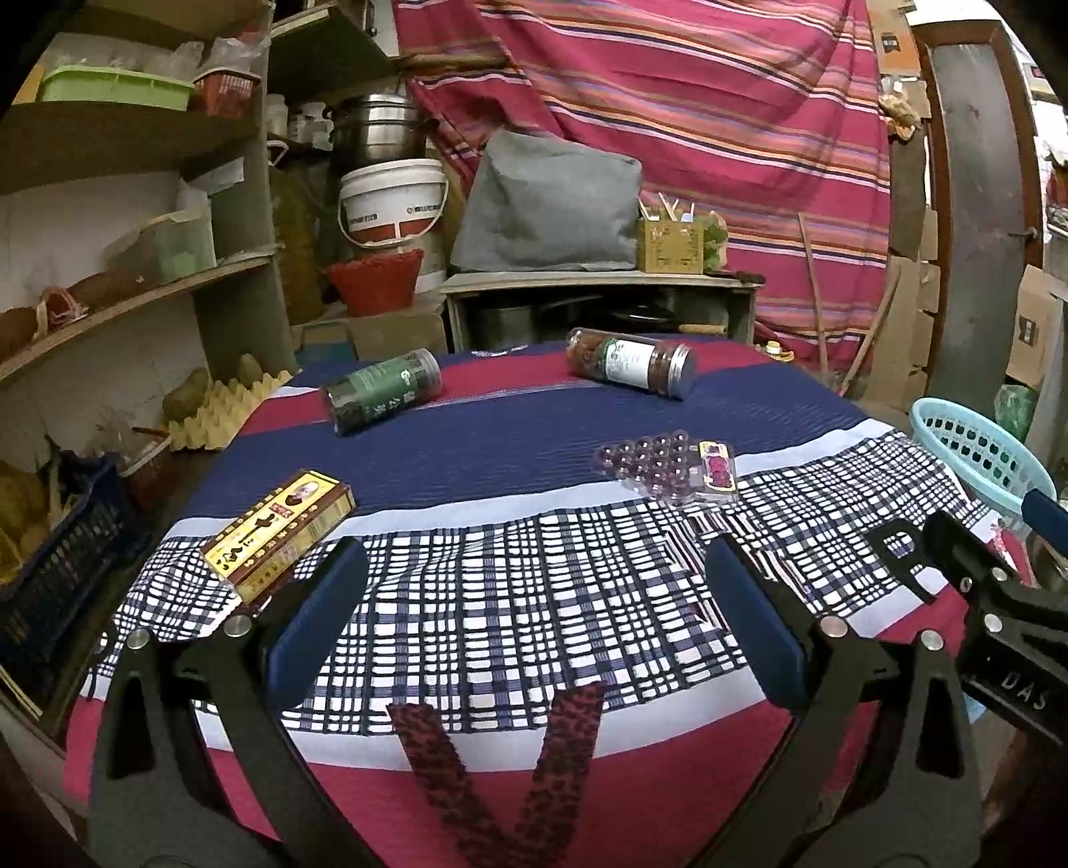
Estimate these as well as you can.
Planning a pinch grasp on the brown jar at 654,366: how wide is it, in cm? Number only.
5.4

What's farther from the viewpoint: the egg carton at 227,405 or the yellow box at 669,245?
yellow box

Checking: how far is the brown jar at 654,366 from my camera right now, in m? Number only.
0.415

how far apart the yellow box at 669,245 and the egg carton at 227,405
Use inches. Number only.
40.4

